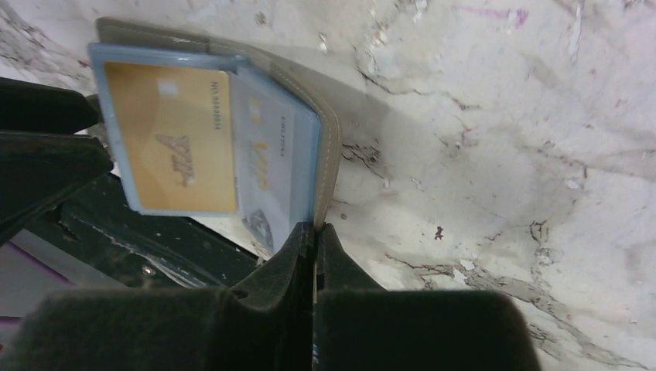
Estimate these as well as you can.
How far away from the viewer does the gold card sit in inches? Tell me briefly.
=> It's about 6.3 in away.
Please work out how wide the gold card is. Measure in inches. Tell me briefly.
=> 2.2 in or so.
